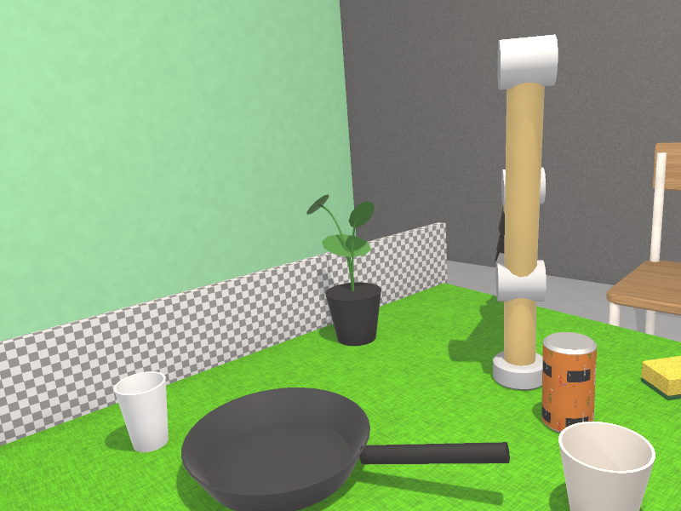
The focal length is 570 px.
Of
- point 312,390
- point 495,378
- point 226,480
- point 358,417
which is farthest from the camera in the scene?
point 495,378

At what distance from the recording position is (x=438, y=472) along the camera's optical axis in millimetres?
696

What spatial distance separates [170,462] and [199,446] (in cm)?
5.3

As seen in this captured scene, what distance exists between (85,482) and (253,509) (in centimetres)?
24.9

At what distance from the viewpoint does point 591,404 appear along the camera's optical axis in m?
0.74

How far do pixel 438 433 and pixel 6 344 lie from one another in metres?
0.63

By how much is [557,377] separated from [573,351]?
1.67 inches

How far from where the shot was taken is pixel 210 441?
76.5cm

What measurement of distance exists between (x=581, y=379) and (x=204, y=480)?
0.49 meters

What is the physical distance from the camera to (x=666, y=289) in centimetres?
163.7

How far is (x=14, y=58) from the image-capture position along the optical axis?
8.124ft

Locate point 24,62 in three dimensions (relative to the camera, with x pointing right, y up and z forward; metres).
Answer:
(-1.400, 0.854, 2.505)

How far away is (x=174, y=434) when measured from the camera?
824mm

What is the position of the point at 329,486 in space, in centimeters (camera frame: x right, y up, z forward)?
(-1.2, -26.5, 64.8)

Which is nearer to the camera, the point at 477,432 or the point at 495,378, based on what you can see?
the point at 477,432

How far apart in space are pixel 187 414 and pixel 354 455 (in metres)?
0.30

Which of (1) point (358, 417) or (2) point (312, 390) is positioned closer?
(1) point (358, 417)

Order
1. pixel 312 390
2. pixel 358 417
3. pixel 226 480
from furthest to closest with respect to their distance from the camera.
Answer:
pixel 312 390 → pixel 358 417 → pixel 226 480

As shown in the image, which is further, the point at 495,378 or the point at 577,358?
the point at 495,378

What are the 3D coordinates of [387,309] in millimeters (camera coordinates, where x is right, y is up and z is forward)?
(105, -120, 1253)

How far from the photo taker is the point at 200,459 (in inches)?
28.65

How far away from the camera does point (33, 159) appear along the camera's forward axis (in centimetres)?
258.0

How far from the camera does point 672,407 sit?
0.79 m
